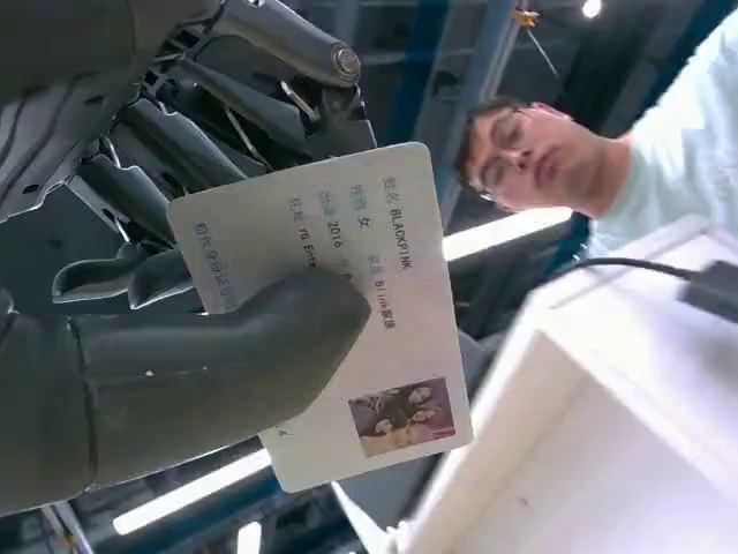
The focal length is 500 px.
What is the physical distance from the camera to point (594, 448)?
0.55 metres

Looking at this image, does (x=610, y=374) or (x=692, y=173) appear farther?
(x=692, y=173)

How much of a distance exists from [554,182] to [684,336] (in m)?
0.46

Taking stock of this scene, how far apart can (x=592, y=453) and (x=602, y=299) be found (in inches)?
12.09

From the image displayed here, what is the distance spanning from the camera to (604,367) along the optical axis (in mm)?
286

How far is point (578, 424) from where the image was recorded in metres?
0.56

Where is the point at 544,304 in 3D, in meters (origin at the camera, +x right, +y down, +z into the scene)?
(0.107, 0.017, 0.313)

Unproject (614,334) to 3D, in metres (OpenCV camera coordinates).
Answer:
(0.143, 0.034, 0.301)

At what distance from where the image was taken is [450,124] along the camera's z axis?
8.658 feet

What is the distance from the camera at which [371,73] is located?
91.35 inches

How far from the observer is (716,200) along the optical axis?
61.7 centimetres

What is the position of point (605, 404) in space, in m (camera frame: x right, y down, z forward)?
(0.243, 0.132, 0.526)

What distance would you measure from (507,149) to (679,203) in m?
0.23

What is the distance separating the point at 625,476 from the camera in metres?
0.53

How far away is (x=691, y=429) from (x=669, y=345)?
0.06 meters

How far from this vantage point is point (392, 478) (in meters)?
0.51

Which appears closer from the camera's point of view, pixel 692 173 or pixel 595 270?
pixel 595 270

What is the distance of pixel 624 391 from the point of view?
28.0cm

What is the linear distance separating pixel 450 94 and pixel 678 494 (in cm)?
223.1

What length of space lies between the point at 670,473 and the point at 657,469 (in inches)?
0.44
